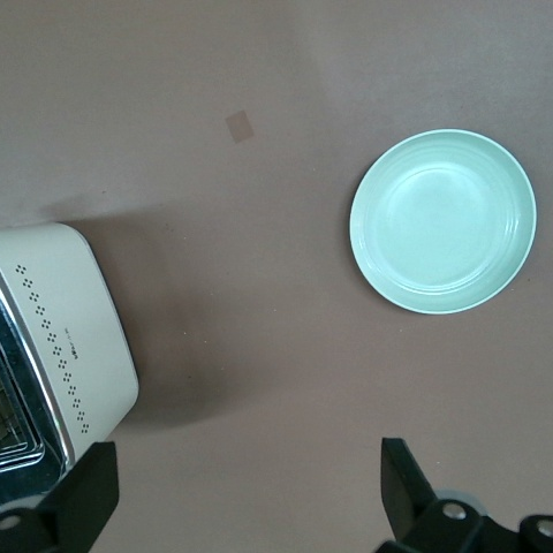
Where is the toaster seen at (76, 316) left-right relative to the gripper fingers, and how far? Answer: Maybe 19.5 cm to the left.
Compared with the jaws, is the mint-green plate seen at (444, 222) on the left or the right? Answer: Right, as far as I can tell.
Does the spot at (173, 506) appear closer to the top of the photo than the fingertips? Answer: No.
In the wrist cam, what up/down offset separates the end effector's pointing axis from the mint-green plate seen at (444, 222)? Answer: Shift 9.8 cm up to line up.
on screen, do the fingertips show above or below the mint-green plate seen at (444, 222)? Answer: In the picture, the fingertips are below the mint-green plate seen at (444, 222).
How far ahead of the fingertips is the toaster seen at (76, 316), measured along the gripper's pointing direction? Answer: Approximately 28.3 cm.
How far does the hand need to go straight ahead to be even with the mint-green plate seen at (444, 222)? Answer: About 34.4 cm along the axis.
